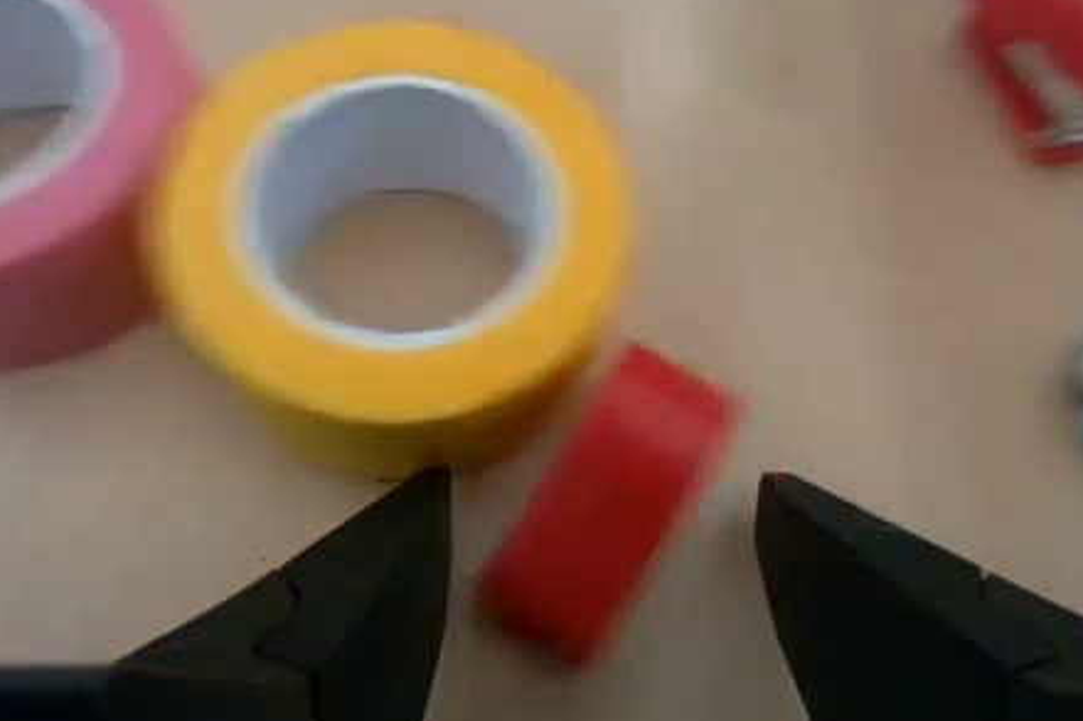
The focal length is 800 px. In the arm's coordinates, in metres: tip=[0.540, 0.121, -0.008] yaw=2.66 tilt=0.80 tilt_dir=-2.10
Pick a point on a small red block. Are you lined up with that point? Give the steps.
Small red block: pixel (601, 503)
Going straight down, the gripper lands at: (614, 507)
Error right in the picture ≈ -0.004 m
Error up in the picture ≈ -0.005 m
Picture right, in the arm's axes = (cos(yaw), sin(yaw)) = (cos(2.66), sin(2.66)) = (-0.886, 0.463)
Picture up, in the arm's axes = (-sin(yaw), cos(yaw)) = (-0.463, -0.886)
Move = error right × picture right + error up × picture up = -0.004 × (-0.886, 0.463) + (-0.005) × (-0.463, -0.886) = (0.006, 0.003) m
New position = tip + move = (0.540, 0.121) + (0.006, 0.003) = (0.546, 0.124) m
Length of the move = √(0.006² + 0.003²) = 0.007 m
Lined up (within 0.02 m)? 0.007 < 0.02, so yes
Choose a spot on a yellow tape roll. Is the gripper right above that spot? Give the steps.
Yellow tape roll: pixel (399, 242)
Going straight down, the gripper lands at: (614, 507)
Error right in the picture ≈ -0.032 m
Error up in the picture ≈ 0.040 m
Picture right, in the arm's axes = (cos(yaw), sin(yaw)) = (cos(2.66), sin(2.66)) = (-0.886, 0.463)
Picture up, in the arm's axes = (-sin(yaw), cos(yaw)) = (-0.463, -0.886)
Move = error right × picture right + error up × picture up = -0.032 × (-0.886, 0.463) + 0.040 × (-0.463, -0.886) = (0.010, -0.050) m
New position = tip + move = (0.540, 0.121) + (0.010, -0.050) = (0.550, 0.071) m
Length of the move = √(0.010² + (-0.050)²) = 0.051 m
Lined up (within 0.02 m)? 0.051 ≥ 0.02, so no
